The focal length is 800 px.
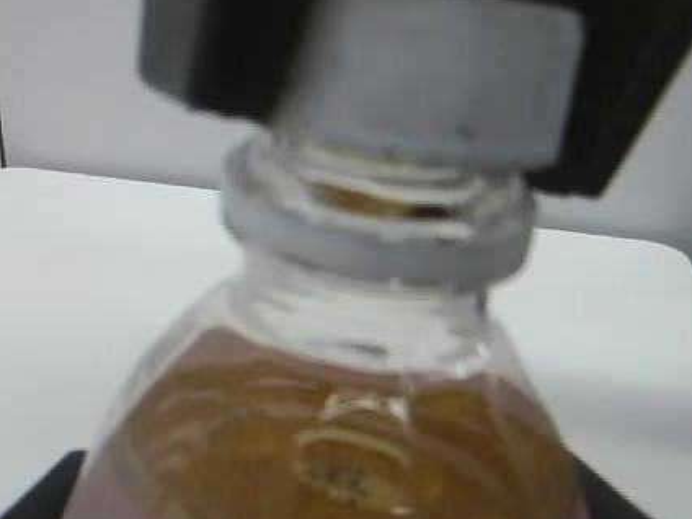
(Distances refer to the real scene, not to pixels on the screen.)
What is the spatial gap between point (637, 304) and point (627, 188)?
14.5 centimetres

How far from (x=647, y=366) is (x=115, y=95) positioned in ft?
1.633

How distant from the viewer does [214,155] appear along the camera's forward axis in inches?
28.23

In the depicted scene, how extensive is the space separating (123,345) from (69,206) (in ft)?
0.786

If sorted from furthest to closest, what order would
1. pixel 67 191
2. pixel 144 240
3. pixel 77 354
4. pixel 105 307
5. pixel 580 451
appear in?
pixel 67 191
pixel 144 240
pixel 105 307
pixel 77 354
pixel 580 451

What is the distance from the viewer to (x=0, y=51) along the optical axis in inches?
28.52

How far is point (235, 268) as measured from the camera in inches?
22.00

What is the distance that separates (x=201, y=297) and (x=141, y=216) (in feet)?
0.545

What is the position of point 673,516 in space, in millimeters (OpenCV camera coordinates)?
(140, 111, 354)

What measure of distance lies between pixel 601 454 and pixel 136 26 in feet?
1.687

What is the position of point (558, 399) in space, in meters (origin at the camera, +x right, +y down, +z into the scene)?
(0.113, 0.074, 0.434)

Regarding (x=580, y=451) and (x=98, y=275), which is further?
(x=98, y=275)

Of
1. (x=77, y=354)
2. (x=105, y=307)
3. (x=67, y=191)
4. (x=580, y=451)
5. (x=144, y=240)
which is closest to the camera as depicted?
(x=580, y=451)

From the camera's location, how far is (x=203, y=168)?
724 millimetres

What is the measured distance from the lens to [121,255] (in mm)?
568

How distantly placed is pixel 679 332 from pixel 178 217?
0.373 meters

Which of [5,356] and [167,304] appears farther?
[167,304]

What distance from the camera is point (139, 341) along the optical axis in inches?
18.03

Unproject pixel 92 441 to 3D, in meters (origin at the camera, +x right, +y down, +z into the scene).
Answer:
(-0.118, 0.085, 0.367)

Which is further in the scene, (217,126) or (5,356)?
(217,126)

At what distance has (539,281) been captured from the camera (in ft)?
1.874

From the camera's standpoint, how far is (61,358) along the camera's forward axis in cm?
43.5

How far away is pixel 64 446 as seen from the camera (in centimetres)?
36.7
